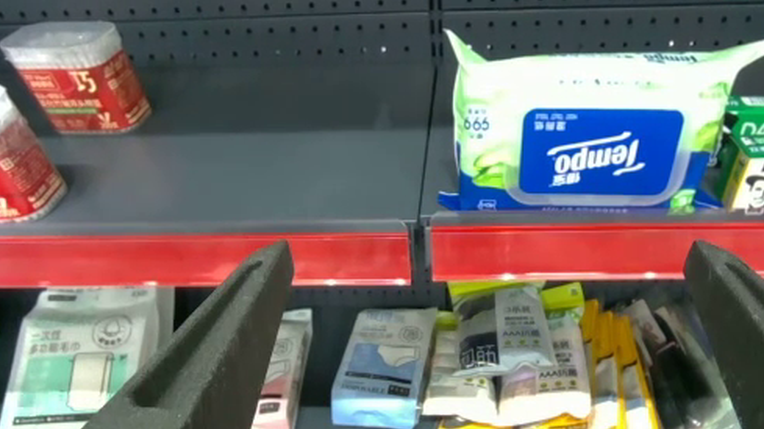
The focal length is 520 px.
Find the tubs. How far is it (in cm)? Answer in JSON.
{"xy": [74, 74], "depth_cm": 44.1}
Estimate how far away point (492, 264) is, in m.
0.35
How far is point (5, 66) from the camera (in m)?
0.62
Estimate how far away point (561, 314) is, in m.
0.73
